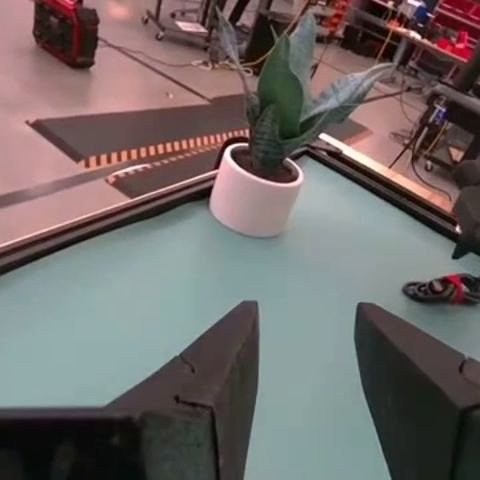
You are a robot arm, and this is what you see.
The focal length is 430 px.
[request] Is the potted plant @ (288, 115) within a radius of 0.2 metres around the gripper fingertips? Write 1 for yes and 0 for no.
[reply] 0
